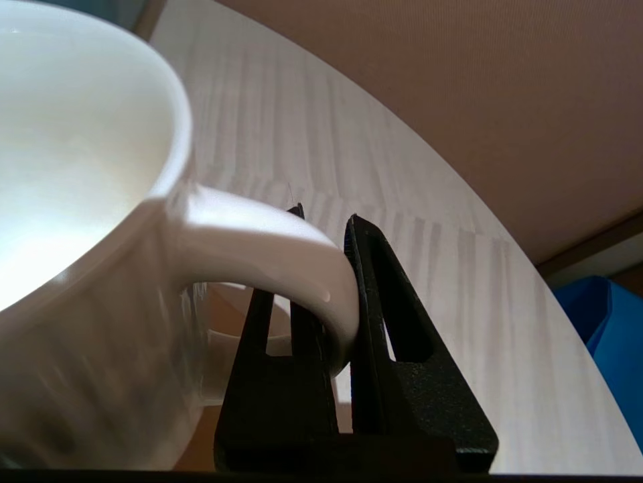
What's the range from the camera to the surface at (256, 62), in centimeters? 23.8
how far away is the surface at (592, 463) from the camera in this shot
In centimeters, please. 18.3
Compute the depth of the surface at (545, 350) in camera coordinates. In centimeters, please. 20.5
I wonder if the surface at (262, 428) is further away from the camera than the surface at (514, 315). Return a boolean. false
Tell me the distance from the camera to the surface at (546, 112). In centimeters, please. 33.5
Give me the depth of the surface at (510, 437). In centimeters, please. 17.5
